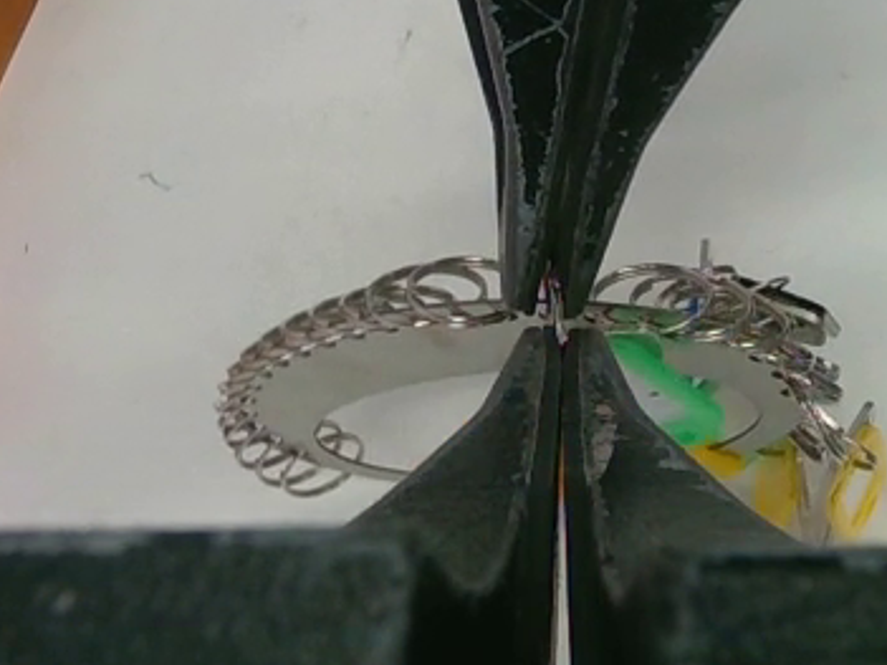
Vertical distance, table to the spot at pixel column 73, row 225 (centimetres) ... 0.0
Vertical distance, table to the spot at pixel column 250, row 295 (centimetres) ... 0.0
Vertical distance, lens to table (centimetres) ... 26.5
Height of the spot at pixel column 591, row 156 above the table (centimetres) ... 15.7
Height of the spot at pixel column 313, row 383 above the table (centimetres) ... 10.9
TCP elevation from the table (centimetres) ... 13.1
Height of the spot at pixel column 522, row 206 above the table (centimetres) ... 15.1
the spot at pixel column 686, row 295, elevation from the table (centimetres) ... 11.0
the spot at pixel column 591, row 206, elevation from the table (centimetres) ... 14.8
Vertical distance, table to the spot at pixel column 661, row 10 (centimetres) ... 17.7
